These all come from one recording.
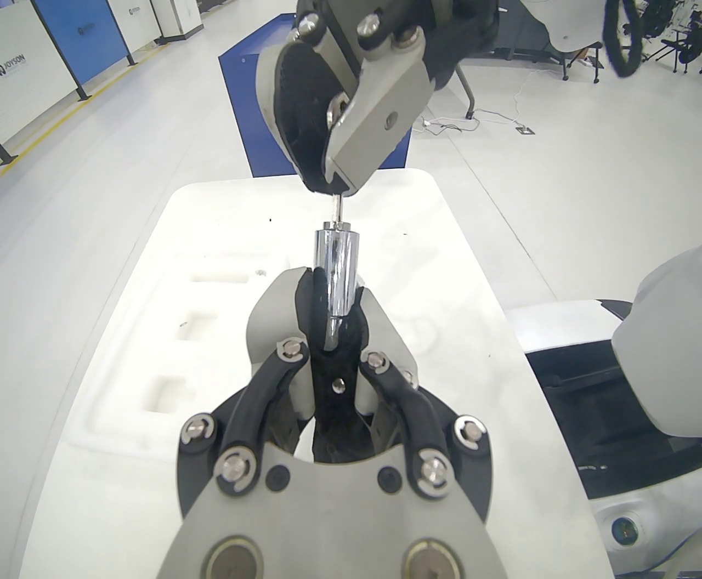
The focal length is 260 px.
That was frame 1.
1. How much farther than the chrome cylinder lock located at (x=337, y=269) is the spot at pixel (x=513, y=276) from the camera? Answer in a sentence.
The spot at pixel (x=513, y=276) is farther from the camera than the chrome cylinder lock located at (x=337, y=269) by 43.0in.
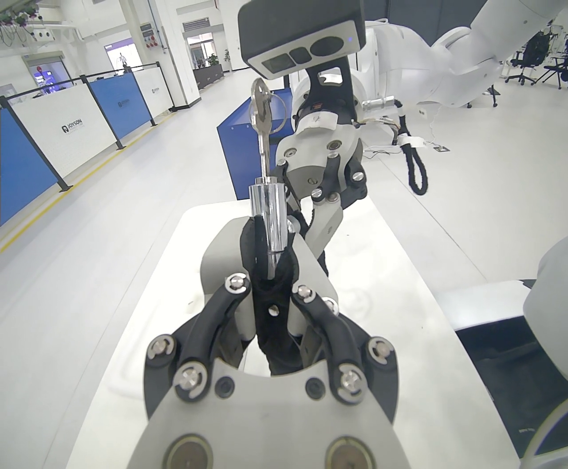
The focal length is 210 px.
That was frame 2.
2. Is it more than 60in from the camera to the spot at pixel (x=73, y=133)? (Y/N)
Y
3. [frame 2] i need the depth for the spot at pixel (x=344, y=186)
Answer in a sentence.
The depth of the spot at pixel (x=344, y=186) is 6.4in.
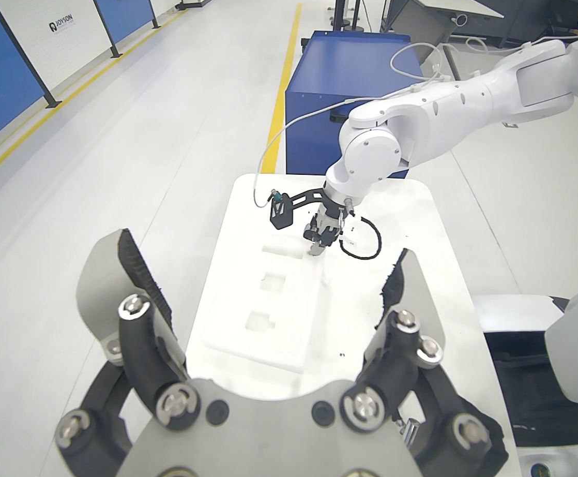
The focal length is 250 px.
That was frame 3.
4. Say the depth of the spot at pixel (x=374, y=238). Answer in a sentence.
From where the picture was taken, the spot at pixel (x=374, y=238) is about 25.9in away.
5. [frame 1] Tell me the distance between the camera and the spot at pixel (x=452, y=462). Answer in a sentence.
The estimated depth of the spot at pixel (x=452, y=462) from the camera is 2.6in.
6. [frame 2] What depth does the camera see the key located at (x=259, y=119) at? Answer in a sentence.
Measured from the camera, the key located at (x=259, y=119) is 4.9in away.
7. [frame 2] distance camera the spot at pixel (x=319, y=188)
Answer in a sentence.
From the lens, the spot at pixel (x=319, y=188) is about 6.2in away.
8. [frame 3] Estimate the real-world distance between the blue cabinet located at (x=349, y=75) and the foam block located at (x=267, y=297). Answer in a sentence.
The distance of the blue cabinet located at (x=349, y=75) from the foam block located at (x=267, y=297) is about 28.3in.
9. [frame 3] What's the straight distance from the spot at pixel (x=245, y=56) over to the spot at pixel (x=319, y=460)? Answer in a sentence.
Measured in 3D, the distance from the spot at pixel (x=245, y=56) to the spot at pixel (x=319, y=460) is 149.8in.
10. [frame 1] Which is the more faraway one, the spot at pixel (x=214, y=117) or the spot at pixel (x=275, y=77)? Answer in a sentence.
Of the spot at pixel (x=214, y=117) and the spot at pixel (x=275, y=77), the more remote from the camera is the spot at pixel (x=214, y=117).
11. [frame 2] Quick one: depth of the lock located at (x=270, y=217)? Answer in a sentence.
Measured from the camera, the lock located at (x=270, y=217) is 4.6in away.
